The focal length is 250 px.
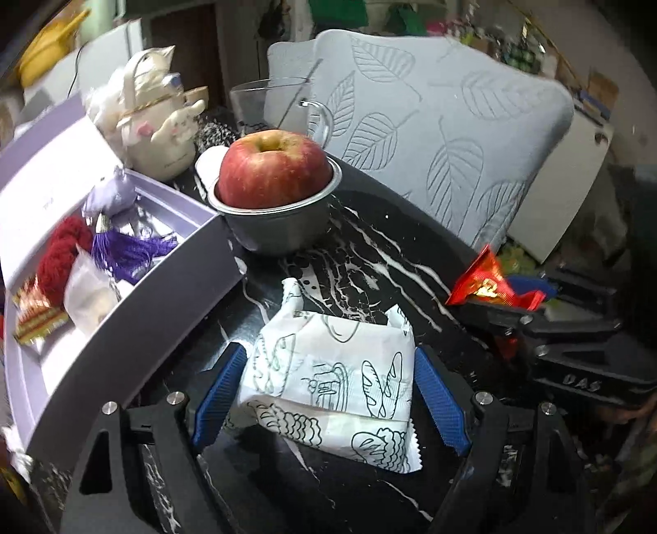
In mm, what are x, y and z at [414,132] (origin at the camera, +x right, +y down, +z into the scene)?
(129, -216, 313)

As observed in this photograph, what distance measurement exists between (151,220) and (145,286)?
143 mm

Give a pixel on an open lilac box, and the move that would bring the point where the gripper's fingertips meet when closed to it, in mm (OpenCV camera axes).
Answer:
[136, 312], offset (-104, -16, -23)

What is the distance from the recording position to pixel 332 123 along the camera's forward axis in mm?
220

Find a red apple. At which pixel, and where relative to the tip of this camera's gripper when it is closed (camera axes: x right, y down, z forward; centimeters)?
(273, 169), offset (-3.1, -9.9, 0.6)

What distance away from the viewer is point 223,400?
7.9cm

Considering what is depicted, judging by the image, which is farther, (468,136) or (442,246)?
(468,136)

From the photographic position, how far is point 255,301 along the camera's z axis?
0.170 metres

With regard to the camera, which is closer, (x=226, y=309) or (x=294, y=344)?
(x=294, y=344)

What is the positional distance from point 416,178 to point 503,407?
0.337 meters

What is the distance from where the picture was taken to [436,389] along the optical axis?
0.271 ft

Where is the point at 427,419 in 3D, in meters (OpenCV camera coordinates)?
(0.058, 0.081, 0.120)

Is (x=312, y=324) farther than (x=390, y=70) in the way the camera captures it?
No

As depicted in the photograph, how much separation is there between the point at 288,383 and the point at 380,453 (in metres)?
0.057

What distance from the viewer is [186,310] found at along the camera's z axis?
0.142 meters

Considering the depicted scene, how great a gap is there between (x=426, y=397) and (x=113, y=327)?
0.512 feet

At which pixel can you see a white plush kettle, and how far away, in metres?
(160, 127), 0.214 metres

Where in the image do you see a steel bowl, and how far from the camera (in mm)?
(279, 230), 159 mm

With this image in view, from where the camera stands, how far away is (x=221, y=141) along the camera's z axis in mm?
367

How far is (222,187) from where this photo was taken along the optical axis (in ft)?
0.488

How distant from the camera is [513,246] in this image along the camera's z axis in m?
1.211
